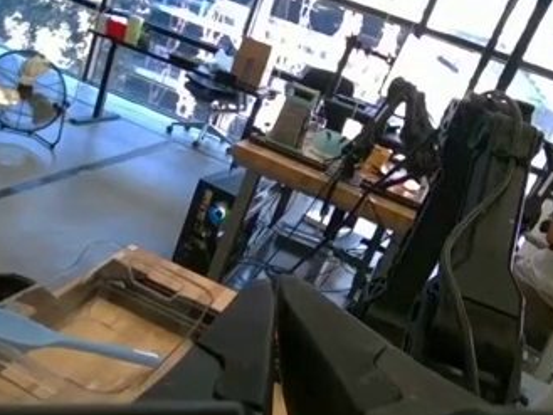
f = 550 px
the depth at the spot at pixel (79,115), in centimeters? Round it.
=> 451 centimeters.
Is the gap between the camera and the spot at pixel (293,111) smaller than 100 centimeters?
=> No.
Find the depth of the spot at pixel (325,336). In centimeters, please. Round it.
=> 8 centimeters.
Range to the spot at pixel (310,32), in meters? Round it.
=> 4.32 meters.
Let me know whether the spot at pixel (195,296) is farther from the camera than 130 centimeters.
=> No.
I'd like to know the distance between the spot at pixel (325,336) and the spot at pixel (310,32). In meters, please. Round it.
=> 4.47 meters.
